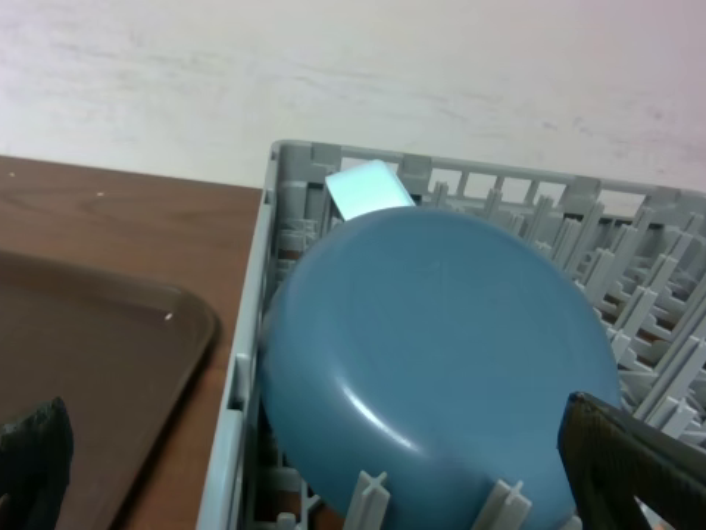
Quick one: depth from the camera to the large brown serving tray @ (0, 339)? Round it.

About 31 centimeters.

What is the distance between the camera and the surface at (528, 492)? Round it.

About 19 centimeters.

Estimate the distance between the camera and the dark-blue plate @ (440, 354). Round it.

About 22 centimeters.

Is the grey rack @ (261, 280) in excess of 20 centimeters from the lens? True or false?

True.

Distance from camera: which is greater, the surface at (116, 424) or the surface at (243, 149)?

The surface at (243, 149).

